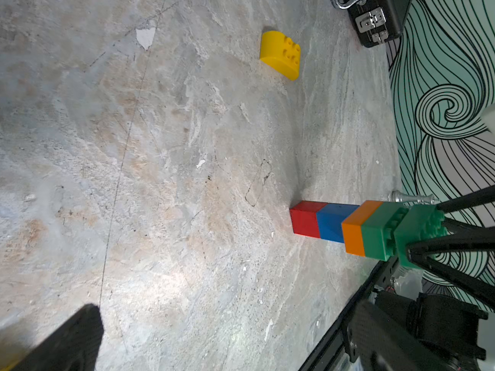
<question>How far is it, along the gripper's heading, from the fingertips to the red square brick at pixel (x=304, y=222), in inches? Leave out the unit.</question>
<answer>7.7</answer>
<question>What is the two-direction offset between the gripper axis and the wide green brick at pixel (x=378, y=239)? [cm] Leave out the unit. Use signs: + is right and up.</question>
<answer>14.2, -7.9</answer>
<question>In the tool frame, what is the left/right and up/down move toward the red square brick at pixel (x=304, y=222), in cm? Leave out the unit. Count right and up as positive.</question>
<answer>9.7, -11.6</answer>
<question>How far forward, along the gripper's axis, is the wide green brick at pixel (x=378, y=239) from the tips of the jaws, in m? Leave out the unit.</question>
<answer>0.124</answer>
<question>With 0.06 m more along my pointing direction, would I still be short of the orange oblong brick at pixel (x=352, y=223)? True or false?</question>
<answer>True.</answer>
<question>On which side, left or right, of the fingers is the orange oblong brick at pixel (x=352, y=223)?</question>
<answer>right</answer>
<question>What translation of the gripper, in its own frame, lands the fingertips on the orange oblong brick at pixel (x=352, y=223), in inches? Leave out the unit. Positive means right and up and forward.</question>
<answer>5.0, -3.0, 5.7</answer>
